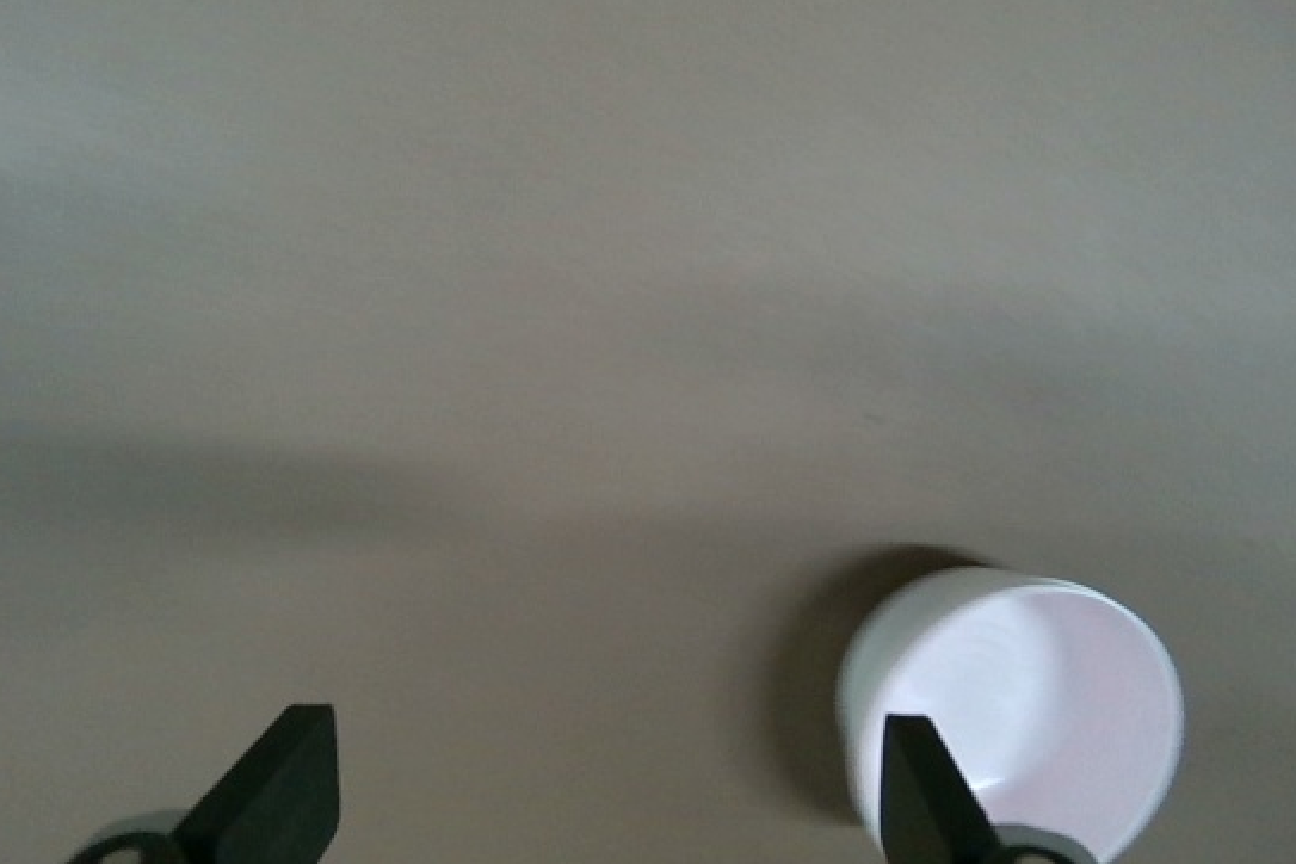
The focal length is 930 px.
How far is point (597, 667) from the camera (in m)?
0.334
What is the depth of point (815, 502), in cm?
33.7
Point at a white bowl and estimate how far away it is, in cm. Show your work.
Position in the image: (1051, 690)
Edges: (838, 691), (1181, 731)
Size in the image = √((1181 − 838)² + (731 − 691)²) = 345 px
Actual size ≈ 12.1 cm
Distance from the camera = focal length × actual size ÷ size in the image = 930 × 12.1 ÷ 345 = 32.6 cm
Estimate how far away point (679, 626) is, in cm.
33.6
